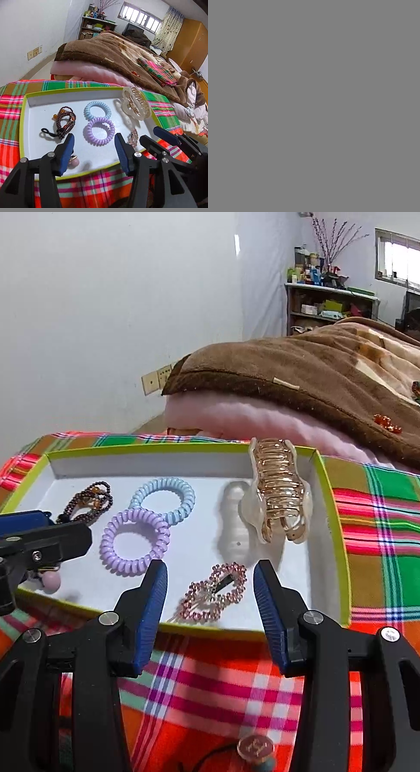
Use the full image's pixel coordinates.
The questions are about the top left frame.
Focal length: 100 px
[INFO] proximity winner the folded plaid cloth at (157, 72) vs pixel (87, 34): the folded plaid cloth at (157, 72)
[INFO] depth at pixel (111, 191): 115 millimetres
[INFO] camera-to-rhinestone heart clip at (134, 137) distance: 183 millimetres
